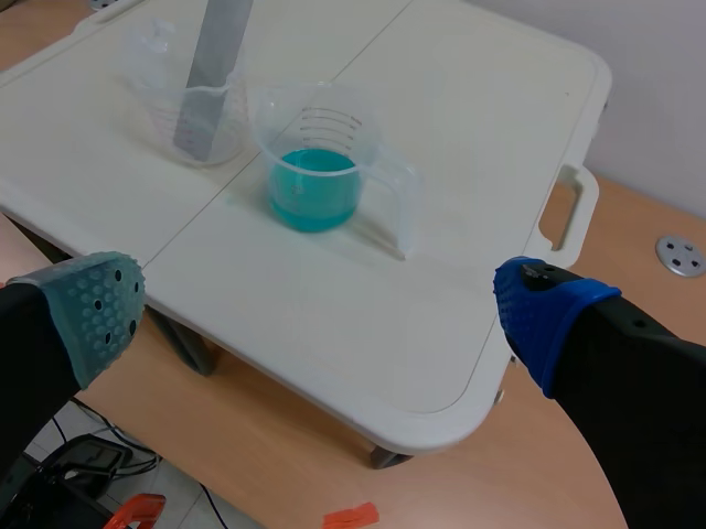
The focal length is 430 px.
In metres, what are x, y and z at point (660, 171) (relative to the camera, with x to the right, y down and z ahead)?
(0.500, -0.151, 0.709)

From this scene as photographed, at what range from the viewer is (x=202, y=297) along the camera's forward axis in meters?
0.323

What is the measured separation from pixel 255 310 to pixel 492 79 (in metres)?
0.383

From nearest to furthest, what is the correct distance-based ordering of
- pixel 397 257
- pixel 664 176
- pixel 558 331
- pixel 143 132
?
pixel 558 331 < pixel 397 257 < pixel 143 132 < pixel 664 176

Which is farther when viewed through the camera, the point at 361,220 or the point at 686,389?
the point at 361,220

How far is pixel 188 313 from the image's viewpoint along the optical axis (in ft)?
1.031

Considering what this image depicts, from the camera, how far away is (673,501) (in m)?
0.064

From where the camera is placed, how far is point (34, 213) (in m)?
0.347

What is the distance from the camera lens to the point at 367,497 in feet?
1.541

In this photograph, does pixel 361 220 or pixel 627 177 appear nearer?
pixel 361 220

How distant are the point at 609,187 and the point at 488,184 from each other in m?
0.464

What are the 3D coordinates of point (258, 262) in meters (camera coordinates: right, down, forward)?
(-0.080, 0.001, 0.343)

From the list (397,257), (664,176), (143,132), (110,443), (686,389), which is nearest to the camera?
(686,389)

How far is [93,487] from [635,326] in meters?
0.538

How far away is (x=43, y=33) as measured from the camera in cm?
79.1

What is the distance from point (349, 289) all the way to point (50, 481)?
361 mm

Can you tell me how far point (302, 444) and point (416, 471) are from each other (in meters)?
0.133

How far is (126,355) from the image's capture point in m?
0.517

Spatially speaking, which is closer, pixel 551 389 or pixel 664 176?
pixel 551 389

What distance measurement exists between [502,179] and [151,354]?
44.8 centimetres

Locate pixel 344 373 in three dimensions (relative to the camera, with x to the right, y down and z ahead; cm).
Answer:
(-1.0, 7.8, 30.4)

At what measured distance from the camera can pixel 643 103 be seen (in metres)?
0.643

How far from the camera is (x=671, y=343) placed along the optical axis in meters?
0.065
